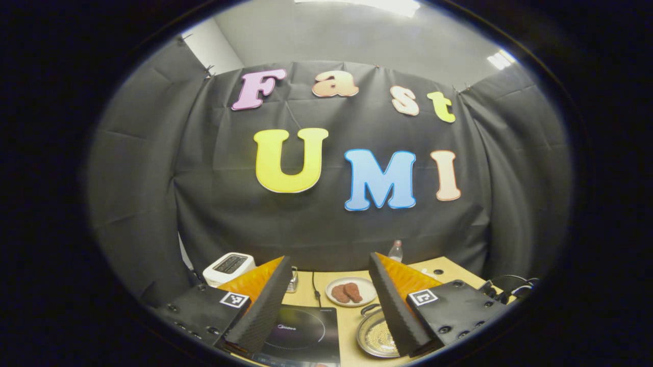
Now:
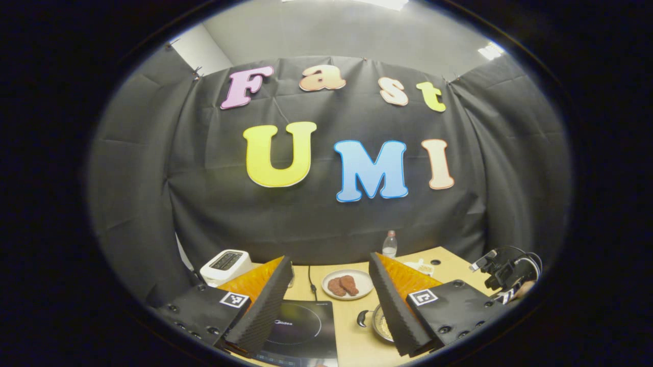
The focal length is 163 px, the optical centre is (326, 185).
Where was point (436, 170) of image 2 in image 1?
[444, 182]
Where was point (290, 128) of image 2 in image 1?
[301, 134]
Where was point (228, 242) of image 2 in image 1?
[233, 244]
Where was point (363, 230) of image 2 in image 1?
[369, 239]
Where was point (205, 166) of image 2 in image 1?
[213, 167]
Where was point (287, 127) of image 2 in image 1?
[299, 133]
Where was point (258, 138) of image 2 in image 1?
[269, 142]
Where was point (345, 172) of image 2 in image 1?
[355, 181]
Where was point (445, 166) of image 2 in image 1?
[452, 178]
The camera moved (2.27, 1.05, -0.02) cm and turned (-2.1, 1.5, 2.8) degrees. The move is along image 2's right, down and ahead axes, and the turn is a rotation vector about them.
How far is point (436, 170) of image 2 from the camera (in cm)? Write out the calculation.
Match in image 1: (444, 182)
Lens distortion: too large to triangulate
Depth by eye ~ 74.0 cm
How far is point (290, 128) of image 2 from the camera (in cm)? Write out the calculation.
Match in image 1: (301, 134)
Lens distortion: too large to triangulate
Depth by eye ~ 72.8 cm
